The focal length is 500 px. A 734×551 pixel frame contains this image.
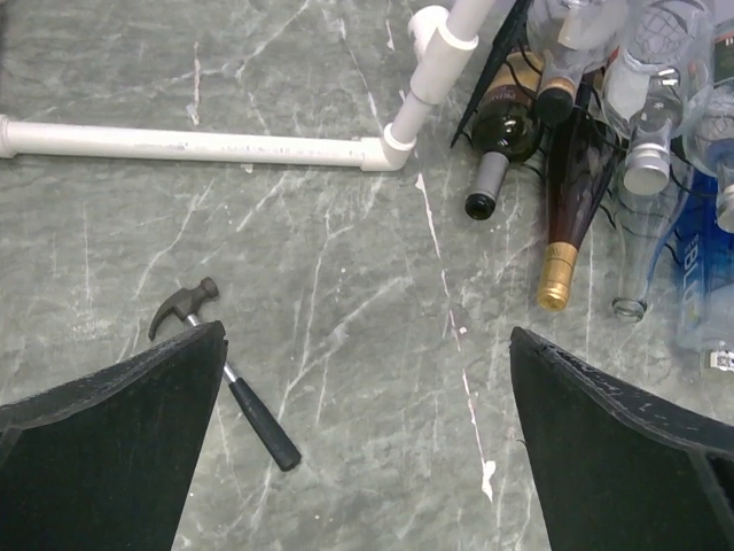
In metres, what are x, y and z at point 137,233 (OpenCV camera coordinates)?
(-0.196, -0.036, 0.430)

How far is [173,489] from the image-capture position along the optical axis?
0.12 m

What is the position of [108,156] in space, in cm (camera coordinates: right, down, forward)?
(-22.7, -10.4, 44.2)

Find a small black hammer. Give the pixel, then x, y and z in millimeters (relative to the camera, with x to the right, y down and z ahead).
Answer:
(246,402), at (-94, 99, 390)

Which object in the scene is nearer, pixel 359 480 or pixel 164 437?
pixel 164 437

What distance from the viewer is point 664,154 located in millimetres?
391

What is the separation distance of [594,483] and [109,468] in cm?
8.8

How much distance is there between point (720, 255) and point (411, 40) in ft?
1.42

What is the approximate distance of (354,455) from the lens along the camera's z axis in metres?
0.41

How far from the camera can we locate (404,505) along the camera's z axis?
400 mm

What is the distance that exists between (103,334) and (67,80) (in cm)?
24.9

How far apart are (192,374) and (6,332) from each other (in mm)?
336

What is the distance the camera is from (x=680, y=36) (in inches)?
17.63

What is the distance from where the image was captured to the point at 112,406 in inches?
3.57

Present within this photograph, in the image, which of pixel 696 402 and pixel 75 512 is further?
pixel 696 402

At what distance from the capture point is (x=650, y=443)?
0.07 metres

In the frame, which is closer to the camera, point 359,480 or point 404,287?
point 359,480

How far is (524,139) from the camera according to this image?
0.50 metres
